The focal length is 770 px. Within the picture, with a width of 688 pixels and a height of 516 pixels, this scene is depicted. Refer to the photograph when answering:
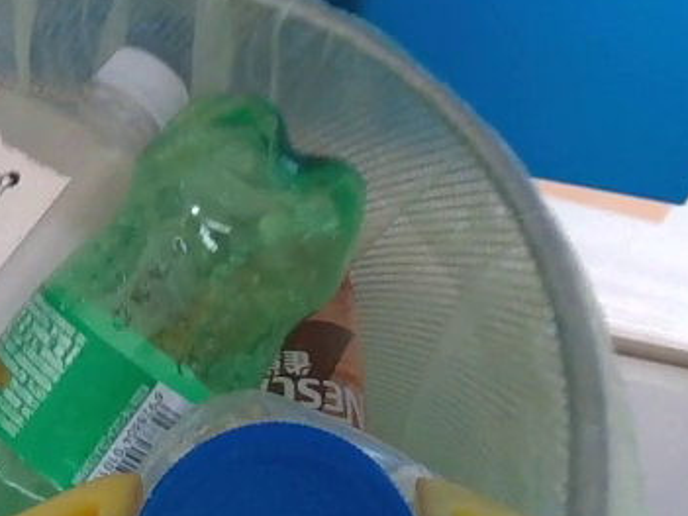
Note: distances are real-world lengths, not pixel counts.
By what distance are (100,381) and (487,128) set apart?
0.117 metres

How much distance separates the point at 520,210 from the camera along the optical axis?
0.641 feet

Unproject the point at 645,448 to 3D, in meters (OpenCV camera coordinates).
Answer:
(0.173, 0.110, 0.463)

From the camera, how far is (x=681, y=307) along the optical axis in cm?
45.9

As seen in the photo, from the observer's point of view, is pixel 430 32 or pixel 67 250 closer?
pixel 67 250

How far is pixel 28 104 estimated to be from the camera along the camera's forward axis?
220 millimetres

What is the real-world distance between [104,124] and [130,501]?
161 mm

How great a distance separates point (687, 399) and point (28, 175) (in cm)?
41.6

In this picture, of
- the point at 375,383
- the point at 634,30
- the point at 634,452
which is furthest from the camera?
the point at 634,30

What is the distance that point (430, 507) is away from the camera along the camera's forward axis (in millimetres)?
83

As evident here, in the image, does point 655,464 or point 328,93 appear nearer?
point 328,93

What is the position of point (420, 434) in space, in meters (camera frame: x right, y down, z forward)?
(0.022, 0.053, 0.234)

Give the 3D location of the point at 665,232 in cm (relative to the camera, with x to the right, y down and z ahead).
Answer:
(16.3, -1.3, 40.9)

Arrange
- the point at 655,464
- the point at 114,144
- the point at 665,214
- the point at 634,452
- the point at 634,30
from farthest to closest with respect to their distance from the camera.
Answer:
the point at 655,464 > the point at 665,214 > the point at 634,30 > the point at 114,144 > the point at 634,452

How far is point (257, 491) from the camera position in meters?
0.072

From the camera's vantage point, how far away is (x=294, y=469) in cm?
7.3

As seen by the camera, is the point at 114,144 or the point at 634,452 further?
the point at 114,144

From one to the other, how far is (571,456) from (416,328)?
0.267 feet

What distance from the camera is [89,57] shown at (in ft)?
0.812

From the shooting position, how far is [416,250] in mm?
235

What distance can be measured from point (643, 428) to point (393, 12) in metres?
0.293

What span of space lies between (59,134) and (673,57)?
0.794 feet

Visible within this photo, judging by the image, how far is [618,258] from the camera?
43.4 cm
